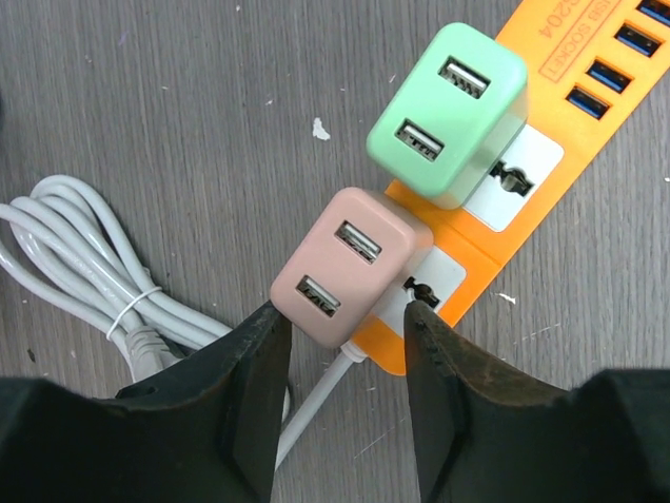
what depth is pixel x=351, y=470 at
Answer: 8.3 in
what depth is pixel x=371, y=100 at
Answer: 7.5 in
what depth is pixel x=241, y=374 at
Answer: 3.4 in
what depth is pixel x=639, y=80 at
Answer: 5.2 in
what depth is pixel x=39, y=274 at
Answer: 9.9 in
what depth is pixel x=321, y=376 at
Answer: 7.9 in
